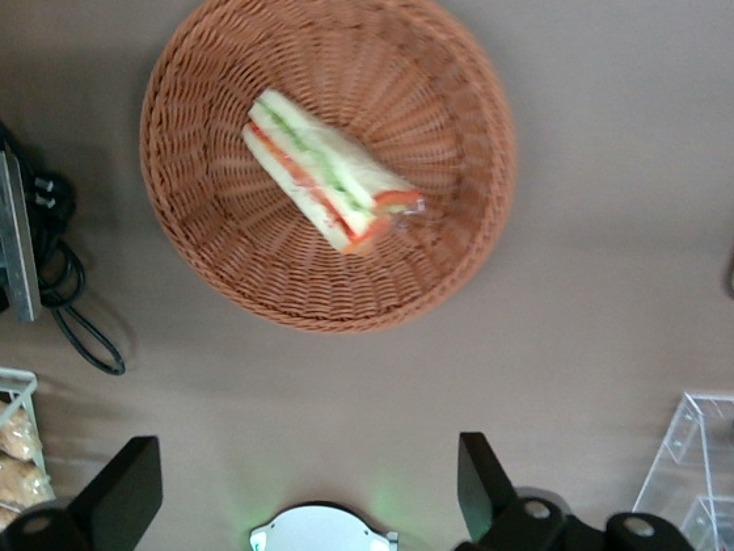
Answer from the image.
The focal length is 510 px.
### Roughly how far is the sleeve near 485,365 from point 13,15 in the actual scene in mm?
Not found.

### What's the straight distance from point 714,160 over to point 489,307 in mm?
236 mm.

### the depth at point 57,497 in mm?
698 mm.

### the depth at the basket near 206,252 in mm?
451 mm.

